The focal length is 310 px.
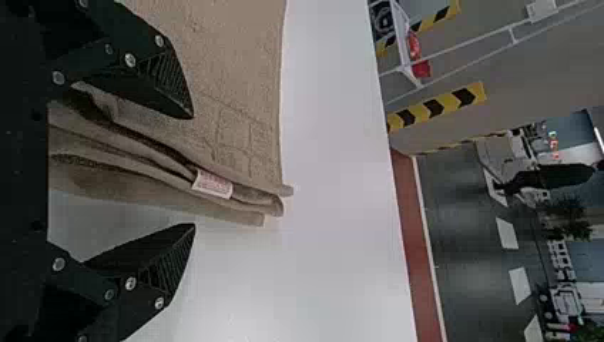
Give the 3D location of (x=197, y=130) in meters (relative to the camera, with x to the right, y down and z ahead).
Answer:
(-0.080, -0.029, 0.226)

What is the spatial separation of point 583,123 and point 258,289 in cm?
1350.3

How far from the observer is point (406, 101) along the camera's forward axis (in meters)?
2.125

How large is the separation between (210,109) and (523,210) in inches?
431.87

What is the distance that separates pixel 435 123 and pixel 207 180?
2232 mm

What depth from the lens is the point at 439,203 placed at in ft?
11.174

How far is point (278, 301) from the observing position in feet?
0.823

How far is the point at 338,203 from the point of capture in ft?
1.132

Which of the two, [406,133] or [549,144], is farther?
[549,144]

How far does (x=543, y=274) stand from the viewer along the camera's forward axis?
8.692 meters

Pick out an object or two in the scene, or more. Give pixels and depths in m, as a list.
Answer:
- small white tag [212, 184]: 0.217 m

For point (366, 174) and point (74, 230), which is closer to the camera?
point (74, 230)

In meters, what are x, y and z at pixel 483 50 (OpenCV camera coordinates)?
(1.079, -0.727, 1.870)

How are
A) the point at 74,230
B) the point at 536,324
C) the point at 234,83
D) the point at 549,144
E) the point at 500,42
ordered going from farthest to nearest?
1. the point at 549,144
2. the point at 536,324
3. the point at 500,42
4. the point at 234,83
5. the point at 74,230

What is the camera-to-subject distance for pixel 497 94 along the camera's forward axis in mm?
1863

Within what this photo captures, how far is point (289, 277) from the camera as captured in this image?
266mm

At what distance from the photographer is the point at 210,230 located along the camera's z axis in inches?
8.65

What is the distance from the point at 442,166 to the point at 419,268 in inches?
65.59
